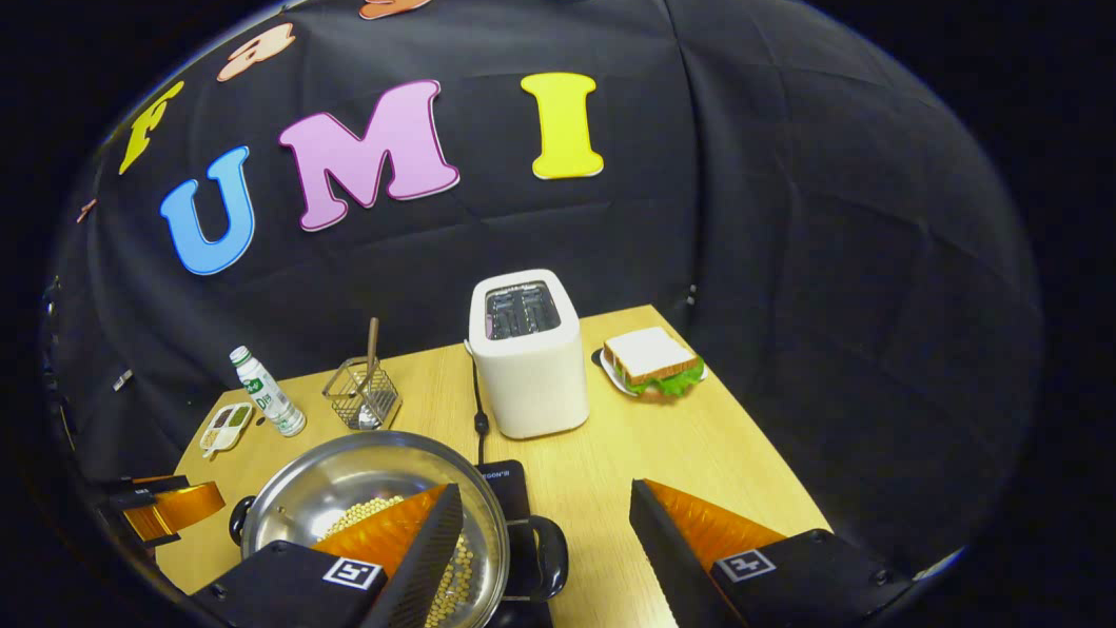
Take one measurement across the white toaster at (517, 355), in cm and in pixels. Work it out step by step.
Actual size ≈ 11.4 cm
Edges: (476, 363), (581, 344)
Size in pixels = √((581 - 476)² + (363 - 344)²) = 107 px
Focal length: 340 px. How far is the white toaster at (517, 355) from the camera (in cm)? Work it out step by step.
Distance from the camera = focal length × actual size / size in pixels = 340 × 11.4 / 107 = 36.2 cm
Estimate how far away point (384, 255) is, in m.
0.701
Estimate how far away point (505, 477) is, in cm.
32.8
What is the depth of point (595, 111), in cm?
61.4
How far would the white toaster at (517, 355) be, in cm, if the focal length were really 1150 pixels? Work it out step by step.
Distance from the camera = focal length × actual size / size in pixels = 1150 × 11.4 / 107 = 122.5 cm
